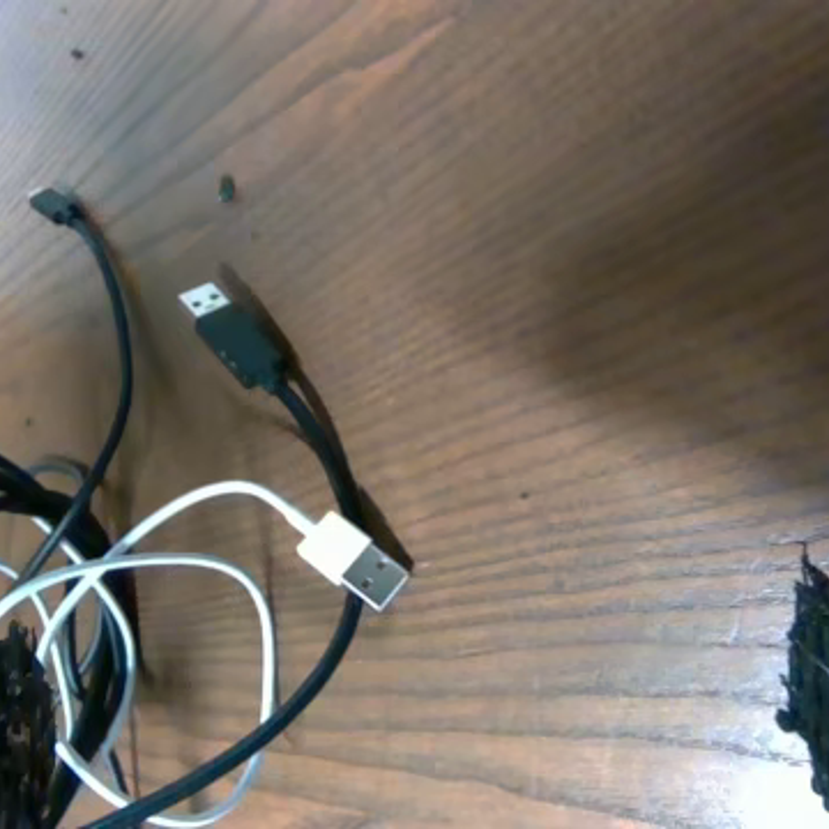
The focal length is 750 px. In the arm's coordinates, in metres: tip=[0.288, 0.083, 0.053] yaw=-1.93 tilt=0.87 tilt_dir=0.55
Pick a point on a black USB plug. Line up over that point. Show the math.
Black USB plug: pixel (231, 332)
Going straight down, the gripper lands at: (634, 606)
Error right in the picture ≈ -0.115 m
Error up in the picture ≈ 0.064 m
Picture right, in the arm's axes = (cos(yaw), sin(yaw)) = (cos(-1.93), sin(-1.93)) = (-0.352, -0.936)
Picture up, in the arm's axes = (-sin(yaw), cos(yaw)) = (0.936, -0.352)
Move = error right × picture right + error up × picture up = -0.115 × (-0.352, -0.936) + 0.064 × (0.936, -0.352) = (0.100, 0.085) m
Target = tip + move = (0.288, 0.083) + (0.100, 0.085) = (0.388, 0.168) m
Distance to move = √(0.100² + 0.085²) = 0.131 m
Lined up already (within 0.02 m)? 0.131 ≥ 0.02, so no
